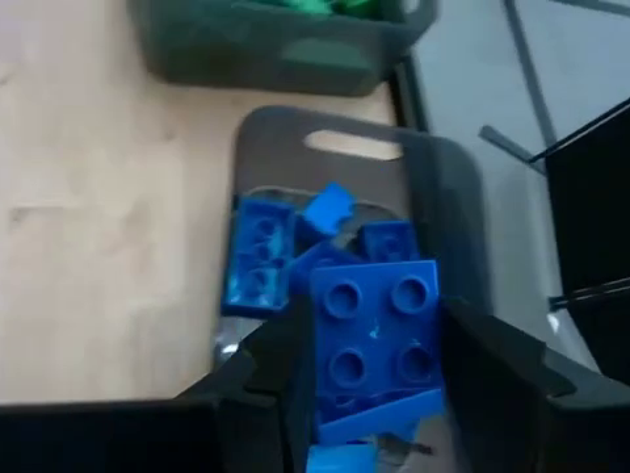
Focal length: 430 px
(1) Distance, the square blue block seen at (374, 327) to the blue bin seen at (336, 138)?
(1) 17 cm
(2) 10 cm
Solution: 1
(2) I'd like the distance from the camera to the spot at (146, 49).
(1) 40 cm
(2) 28 cm
Solution: 2
(3) Depth-wise, which is further back, the blue bin seen at (336, 138) or the square blue block seen at (374, 327)?
(1) the blue bin
(2) the square blue block
Solution: 1
